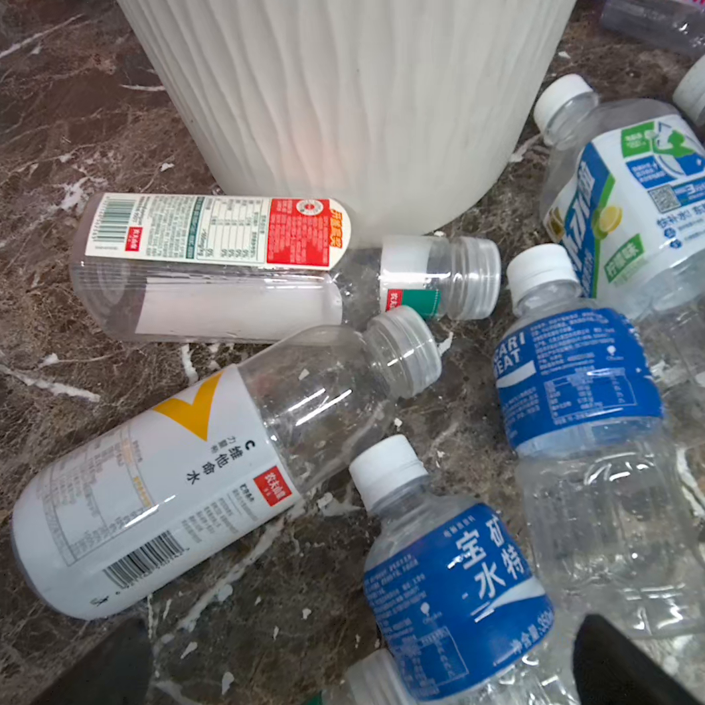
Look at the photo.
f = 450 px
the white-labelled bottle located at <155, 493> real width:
0.061 metres
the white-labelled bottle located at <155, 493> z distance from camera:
0.170 metres
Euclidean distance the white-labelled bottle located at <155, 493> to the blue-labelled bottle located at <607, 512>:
0.171 metres
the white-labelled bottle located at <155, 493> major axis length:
0.183 metres
